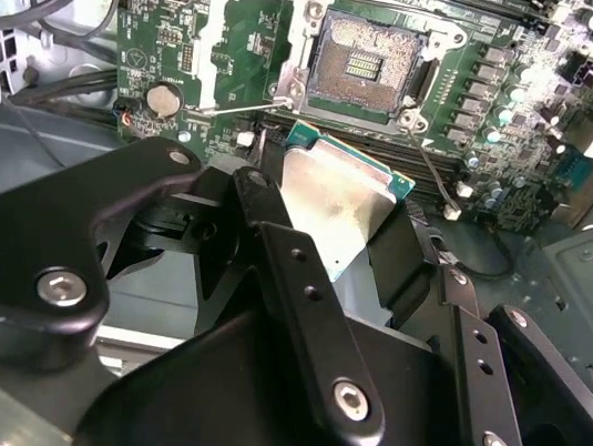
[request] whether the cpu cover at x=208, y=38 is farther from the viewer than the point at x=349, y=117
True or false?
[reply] false
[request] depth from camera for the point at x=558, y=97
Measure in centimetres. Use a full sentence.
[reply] The point at x=558, y=97 sits 26.0 cm from the camera.
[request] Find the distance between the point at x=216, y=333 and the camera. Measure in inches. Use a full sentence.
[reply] Along the camera's viewing axis, the point at x=216, y=333 is 3.0 in out.
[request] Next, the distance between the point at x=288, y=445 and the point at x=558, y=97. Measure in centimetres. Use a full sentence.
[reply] The straight-line distance between the point at x=288, y=445 and the point at x=558, y=97 is 27.7 cm.
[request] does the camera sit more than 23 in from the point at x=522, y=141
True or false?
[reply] false
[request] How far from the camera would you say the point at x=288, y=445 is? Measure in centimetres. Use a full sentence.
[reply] The point at x=288, y=445 appears at a camera distance of 6.3 cm.
